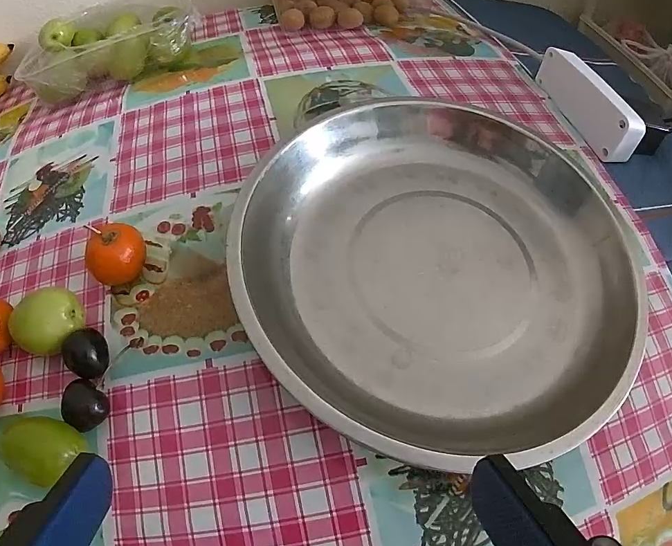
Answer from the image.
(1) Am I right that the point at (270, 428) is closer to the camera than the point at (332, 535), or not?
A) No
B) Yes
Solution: A) No
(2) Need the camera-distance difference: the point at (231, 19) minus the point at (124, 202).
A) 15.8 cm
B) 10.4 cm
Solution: A) 15.8 cm
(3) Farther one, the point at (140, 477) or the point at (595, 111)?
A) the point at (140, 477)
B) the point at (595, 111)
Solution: B) the point at (595, 111)
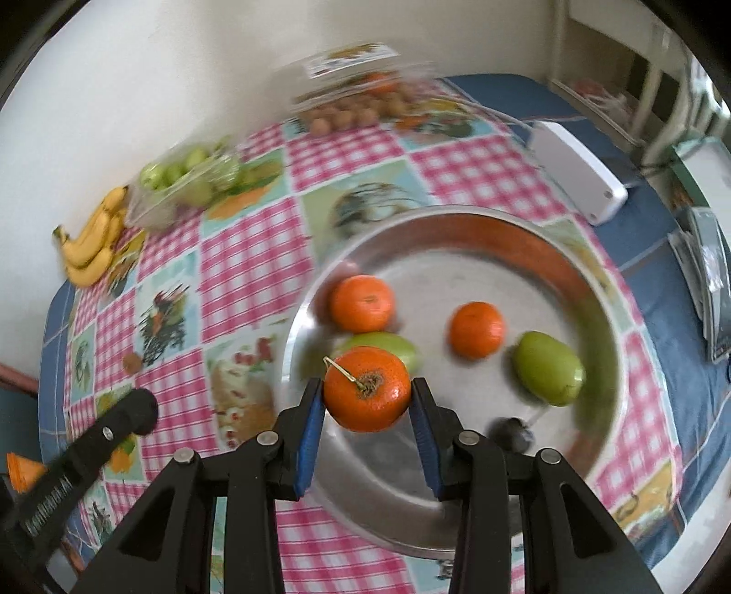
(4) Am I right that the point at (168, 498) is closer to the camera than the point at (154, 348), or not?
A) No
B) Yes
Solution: B) Yes
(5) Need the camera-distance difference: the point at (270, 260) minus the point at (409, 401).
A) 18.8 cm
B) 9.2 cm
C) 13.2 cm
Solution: C) 13.2 cm
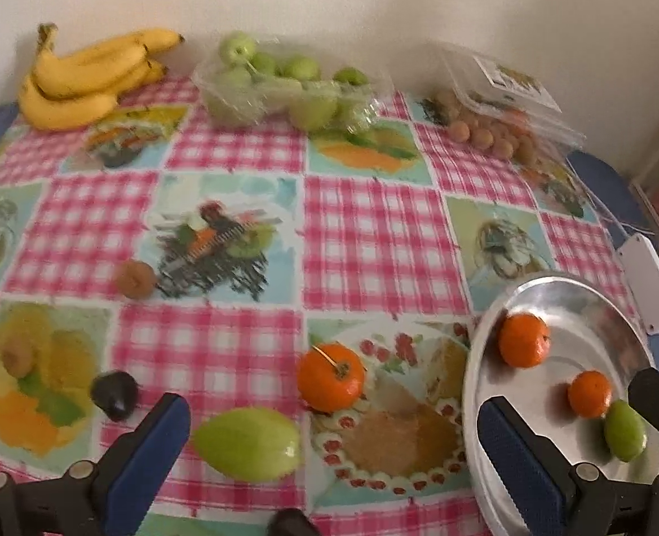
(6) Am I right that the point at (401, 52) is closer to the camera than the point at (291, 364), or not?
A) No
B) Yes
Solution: A) No
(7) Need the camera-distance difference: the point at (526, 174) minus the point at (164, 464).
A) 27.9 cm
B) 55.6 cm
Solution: A) 27.9 cm
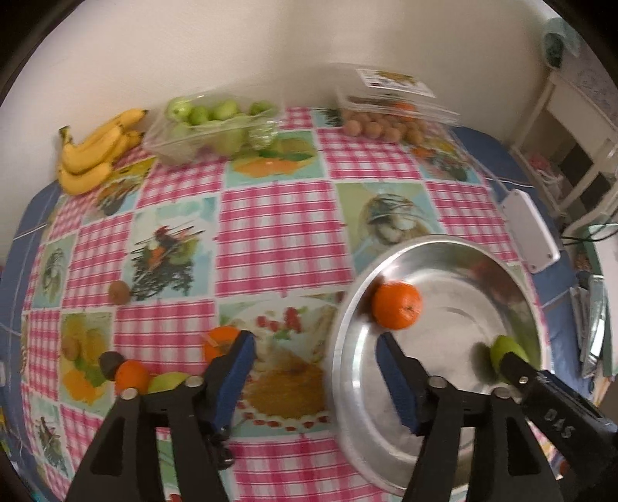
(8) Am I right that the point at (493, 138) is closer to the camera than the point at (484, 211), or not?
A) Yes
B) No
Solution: B) No
